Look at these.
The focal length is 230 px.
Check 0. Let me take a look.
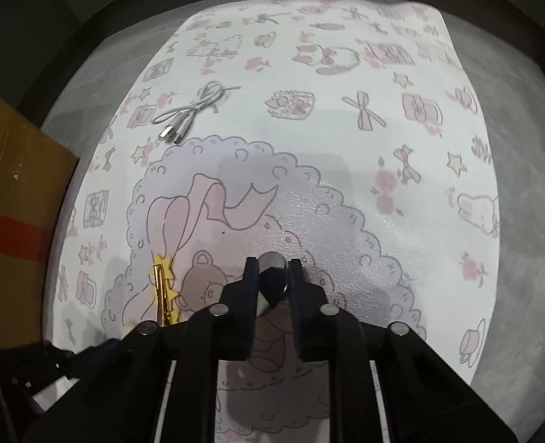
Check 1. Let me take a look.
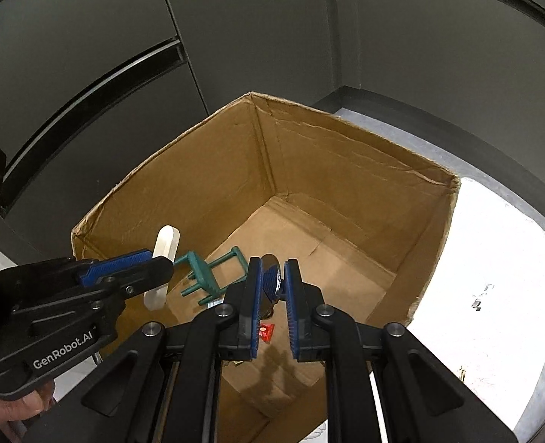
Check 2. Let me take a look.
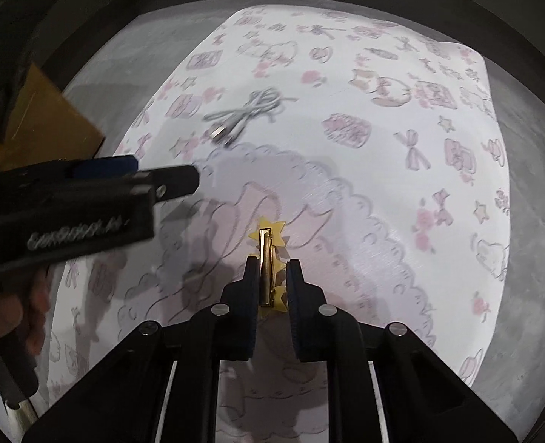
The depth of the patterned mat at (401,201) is 16 centimeters.
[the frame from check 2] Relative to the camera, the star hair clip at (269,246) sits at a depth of 15 centimeters.
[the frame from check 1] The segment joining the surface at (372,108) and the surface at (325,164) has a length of 38 centimeters.
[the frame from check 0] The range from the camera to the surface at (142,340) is 6 centimeters.
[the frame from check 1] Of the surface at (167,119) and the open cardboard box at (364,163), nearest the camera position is the open cardboard box at (364,163).
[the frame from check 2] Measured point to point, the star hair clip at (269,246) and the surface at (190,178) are 7 centimeters apart.
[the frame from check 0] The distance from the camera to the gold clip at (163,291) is 17 centimeters.
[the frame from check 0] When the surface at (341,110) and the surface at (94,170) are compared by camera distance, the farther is the surface at (94,170).
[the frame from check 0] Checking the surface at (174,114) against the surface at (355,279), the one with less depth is the surface at (355,279).
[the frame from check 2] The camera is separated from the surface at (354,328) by 6 centimeters.
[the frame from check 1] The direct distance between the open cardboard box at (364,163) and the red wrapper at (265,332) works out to 27 centimeters.
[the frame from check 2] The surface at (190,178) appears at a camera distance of 15 centimeters.
